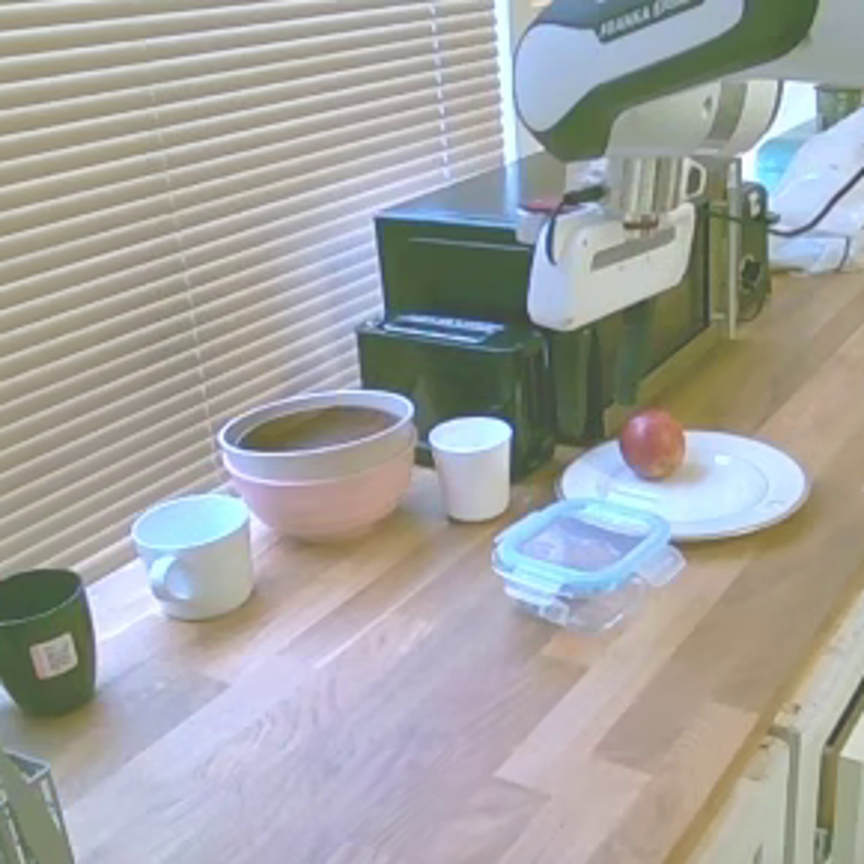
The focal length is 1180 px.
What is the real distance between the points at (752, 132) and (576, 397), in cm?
24.0
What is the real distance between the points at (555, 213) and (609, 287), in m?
0.09
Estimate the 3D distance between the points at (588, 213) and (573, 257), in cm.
4.7
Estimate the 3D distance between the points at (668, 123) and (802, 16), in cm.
16.9
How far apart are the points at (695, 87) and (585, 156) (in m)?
0.11
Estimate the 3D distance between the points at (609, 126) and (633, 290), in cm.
22.0
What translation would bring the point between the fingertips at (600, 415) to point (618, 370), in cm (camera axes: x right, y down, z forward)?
1.6, -3.9, 2.2
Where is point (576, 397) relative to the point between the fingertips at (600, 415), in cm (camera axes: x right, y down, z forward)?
-2.2, -0.9, -5.8
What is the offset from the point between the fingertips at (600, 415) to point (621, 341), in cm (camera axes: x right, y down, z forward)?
1.8, -6.2, 1.0
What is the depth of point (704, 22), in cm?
60.0
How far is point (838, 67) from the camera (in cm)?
57.6
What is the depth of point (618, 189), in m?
0.83
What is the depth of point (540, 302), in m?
0.83
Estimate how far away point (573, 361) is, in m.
0.89
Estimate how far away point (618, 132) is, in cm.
70.4
